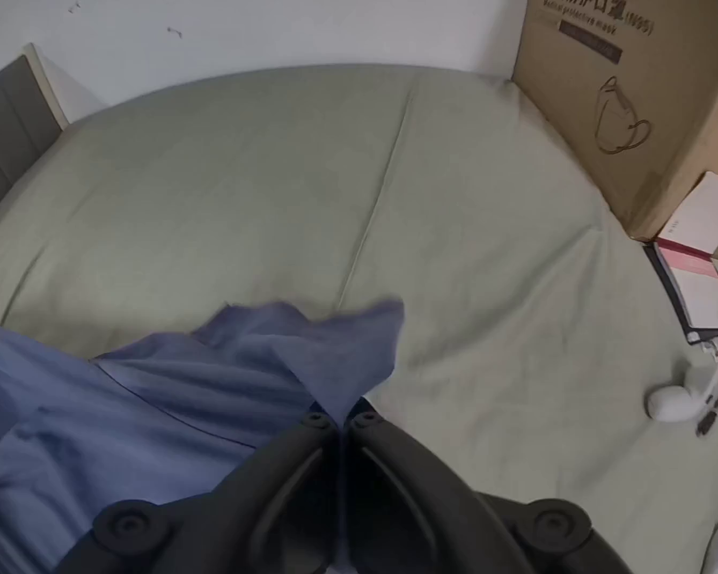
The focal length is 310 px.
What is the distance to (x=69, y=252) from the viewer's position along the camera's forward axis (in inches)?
11.86

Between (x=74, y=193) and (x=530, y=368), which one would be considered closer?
(x=530, y=368)

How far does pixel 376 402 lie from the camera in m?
0.222

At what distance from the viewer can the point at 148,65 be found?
0.580 m

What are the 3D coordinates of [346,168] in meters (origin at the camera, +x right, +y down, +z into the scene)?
(-0.015, -0.153, 0.372)

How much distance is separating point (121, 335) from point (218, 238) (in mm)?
149

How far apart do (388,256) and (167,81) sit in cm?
88.5

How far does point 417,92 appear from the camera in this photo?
1.709ft

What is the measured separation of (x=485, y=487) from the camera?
185 millimetres

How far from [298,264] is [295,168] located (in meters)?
0.159

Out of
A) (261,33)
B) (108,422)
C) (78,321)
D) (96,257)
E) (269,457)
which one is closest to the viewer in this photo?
(269,457)

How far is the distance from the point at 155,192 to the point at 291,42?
1.830ft

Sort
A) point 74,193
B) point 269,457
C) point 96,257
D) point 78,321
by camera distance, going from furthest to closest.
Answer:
point 74,193, point 96,257, point 78,321, point 269,457

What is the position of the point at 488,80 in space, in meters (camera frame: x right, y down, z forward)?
(0.334, -0.512, 0.606)

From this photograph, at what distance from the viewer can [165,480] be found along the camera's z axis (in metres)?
0.182

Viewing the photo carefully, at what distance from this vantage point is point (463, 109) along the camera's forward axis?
48.6cm

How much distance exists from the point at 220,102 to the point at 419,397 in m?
0.648

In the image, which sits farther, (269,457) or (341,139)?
(341,139)

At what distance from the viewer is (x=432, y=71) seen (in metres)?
0.607

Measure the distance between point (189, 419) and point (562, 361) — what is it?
0.326 metres

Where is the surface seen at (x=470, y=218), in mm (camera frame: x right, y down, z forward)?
(128, -77, 326)

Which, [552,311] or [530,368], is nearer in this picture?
[530,368]

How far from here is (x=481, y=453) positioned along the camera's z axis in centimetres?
20.0
